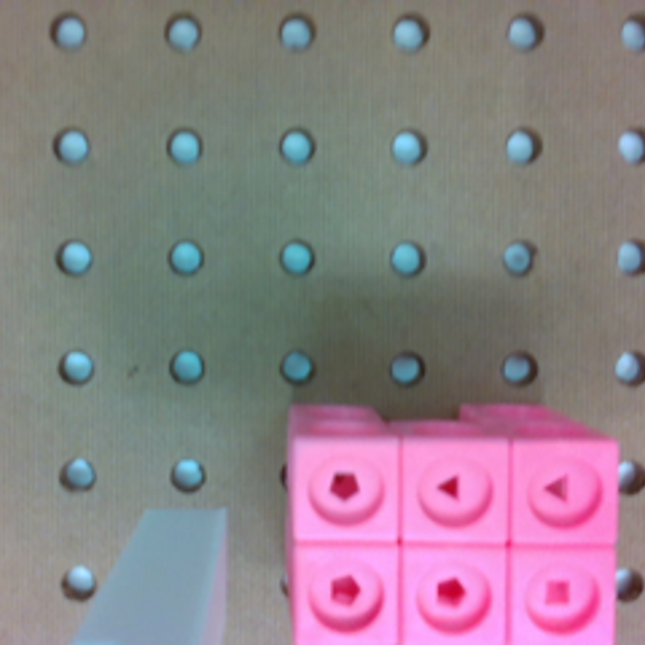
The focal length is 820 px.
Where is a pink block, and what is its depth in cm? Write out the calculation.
Location: (563, 587)
Edges: (511, 595), (614, 595)
Size in the image = 614 - 511 = 103 px
Real size ≈ 1.8 cm
Depth = focal length * real size / size in the image = 820 * 1.8 / 103 = 14.3 cm
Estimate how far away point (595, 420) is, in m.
0.189
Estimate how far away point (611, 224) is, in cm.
18.6
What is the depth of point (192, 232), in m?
0.186
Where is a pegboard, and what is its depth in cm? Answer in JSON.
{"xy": [130, 90], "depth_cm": 18.5}
